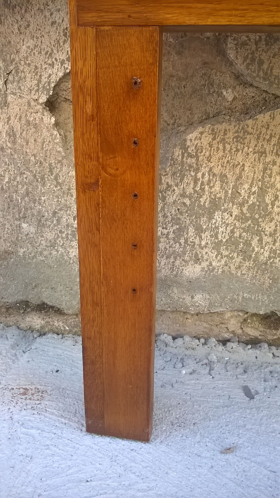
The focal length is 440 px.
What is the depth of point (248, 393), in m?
0.638
